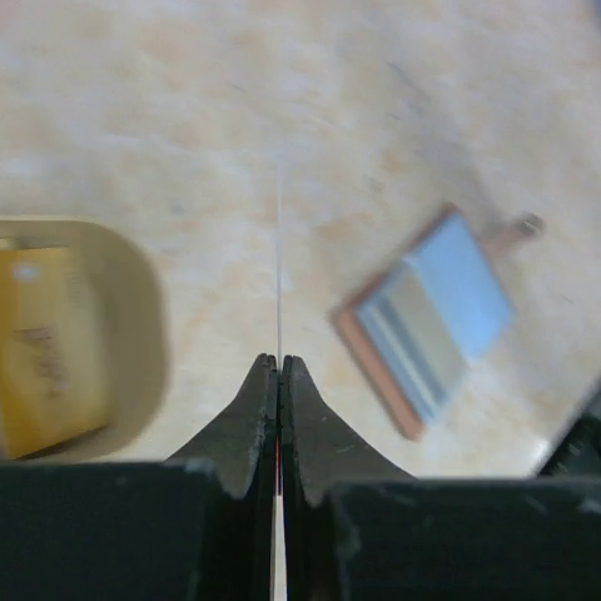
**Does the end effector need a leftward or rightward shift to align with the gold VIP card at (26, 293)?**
left

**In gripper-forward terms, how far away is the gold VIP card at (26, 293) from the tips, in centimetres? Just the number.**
7.3

